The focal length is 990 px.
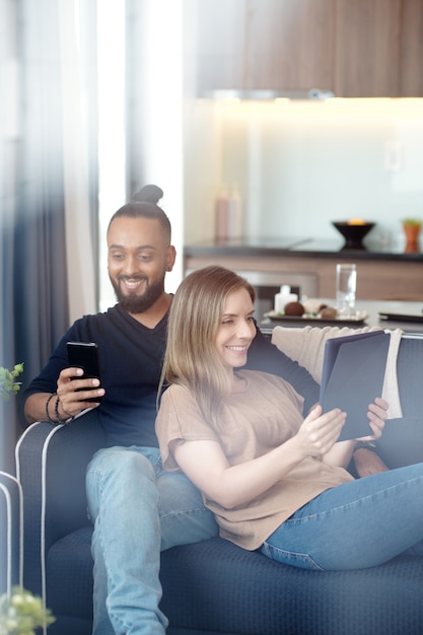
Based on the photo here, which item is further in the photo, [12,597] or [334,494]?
[334,494]

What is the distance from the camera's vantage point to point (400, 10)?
4465mm

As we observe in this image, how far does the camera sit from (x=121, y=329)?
2.45m

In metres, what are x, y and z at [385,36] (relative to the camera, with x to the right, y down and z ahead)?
(0.79, -1.27, 4.49)

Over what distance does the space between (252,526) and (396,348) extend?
0.73m

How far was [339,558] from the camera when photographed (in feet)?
6.57

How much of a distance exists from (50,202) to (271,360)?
4.32 ft

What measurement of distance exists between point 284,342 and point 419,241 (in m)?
2.36

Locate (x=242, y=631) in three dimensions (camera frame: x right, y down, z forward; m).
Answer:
(0.07, 0.65, 2.06)

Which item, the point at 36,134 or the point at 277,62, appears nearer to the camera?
the point at 36,134

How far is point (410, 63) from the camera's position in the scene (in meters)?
4.48

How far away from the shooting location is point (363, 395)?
83.3 inches

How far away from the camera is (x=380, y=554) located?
2.02 metres

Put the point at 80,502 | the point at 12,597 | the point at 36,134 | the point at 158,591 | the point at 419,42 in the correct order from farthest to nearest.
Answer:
the point at 419,42 → the point at 36,134 → the point at 80,502 → the point at 158,591 → the point at 12,597

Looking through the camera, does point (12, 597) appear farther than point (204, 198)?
No

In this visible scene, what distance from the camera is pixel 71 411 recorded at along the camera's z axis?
222 centimetres

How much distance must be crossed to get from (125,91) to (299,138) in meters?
1.04

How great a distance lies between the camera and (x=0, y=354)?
3229 millimetres

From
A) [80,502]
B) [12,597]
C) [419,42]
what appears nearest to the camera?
[12,597]

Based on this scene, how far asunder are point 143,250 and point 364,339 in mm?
650

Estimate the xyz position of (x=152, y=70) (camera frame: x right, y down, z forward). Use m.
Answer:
(-0.27, -1.13, 4.55)

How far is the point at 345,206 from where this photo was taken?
4.98 m

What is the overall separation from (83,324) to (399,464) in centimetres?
84
